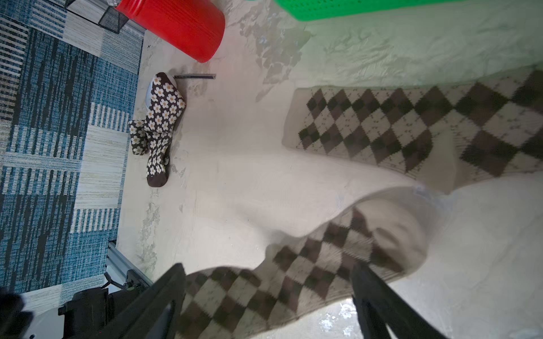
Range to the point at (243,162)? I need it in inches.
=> Estimated at 12.4 in.
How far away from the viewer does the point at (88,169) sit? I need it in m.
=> I'd say 0.615 m.
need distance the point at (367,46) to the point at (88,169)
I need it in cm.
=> The distance is about 82.3 cm.
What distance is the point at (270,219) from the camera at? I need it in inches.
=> Approximately 10.7 in.
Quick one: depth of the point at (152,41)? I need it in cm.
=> Maybe 61.9 cm.
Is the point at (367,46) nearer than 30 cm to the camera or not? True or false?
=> True
